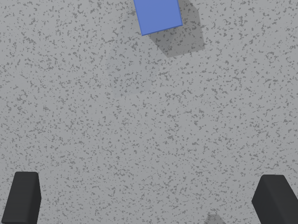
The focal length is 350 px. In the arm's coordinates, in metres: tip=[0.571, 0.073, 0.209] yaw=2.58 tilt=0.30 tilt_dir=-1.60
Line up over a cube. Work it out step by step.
Cube: pixel (157, 15)
Where the gripper would land: (153, 91)
Offset right in the picture: about -0.001 m
Offset up in the picture: about 0.051 m
Picture right, in the arm's axes = (cos(yaw), sin(yaw)) = (cos(2.58), sin(2.58)) = (-0.846, 0.533)
Picture up, in the arm's axes = (-sin(yaw), cos(yaw)) = (-0.533, -0.846)
Move = offset right * picture right + offset up * picture up = -0.001 * (-0.846, 0.533) + 0.051 * (-0.533, -0.846) = (-0.026, -0.044) m
Goal = tip + move = (0.571, 0.073) + (-0.026, -0.044) = (0.545, 0.029) m
Distance to move = sqrt((-0.026)^2 + (-0.044)^2) = 0.051 m
Lined up before the move (within 0.02 m)? 0.051 >= 0.02, so no
